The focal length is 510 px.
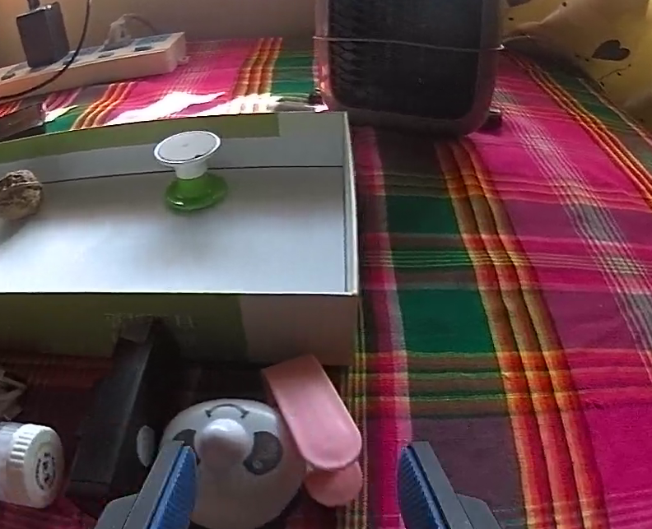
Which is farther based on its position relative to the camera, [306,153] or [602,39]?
[602,39]

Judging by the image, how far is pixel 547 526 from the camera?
13.2cm

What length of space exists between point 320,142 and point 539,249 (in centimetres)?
13.1

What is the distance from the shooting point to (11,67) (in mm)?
488

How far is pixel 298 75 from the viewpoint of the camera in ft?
1.426

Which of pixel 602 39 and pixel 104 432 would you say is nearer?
pixel 104 432

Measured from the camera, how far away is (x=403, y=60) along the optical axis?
11.64 inches

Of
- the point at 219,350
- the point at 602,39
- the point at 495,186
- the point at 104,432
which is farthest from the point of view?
the point at 602,39

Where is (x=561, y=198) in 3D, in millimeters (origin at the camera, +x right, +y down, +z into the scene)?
(140, -42, 277)

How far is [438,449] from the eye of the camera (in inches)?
6.13

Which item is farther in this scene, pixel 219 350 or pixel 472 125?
pixel 472 125

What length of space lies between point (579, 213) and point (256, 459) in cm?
23.0

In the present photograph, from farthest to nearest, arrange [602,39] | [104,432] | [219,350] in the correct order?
1. [602,39]
2. [219,350]
3. [104,432]

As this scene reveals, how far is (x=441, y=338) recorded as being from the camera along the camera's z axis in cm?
19.3

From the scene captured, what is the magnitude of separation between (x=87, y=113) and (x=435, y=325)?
1.114 feet

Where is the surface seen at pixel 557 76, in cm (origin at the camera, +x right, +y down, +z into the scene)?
(25.0, -20.8, 48.1)

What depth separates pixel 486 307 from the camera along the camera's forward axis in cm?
20.7

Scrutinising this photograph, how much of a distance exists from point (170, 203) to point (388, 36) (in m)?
0.165

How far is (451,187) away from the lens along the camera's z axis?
0.281 meters

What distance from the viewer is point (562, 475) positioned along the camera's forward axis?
5.75 inches

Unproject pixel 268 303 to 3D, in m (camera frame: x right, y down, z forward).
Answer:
(-0.018, 0.013, 0.161)

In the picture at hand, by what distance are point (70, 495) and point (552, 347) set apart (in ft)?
0.596
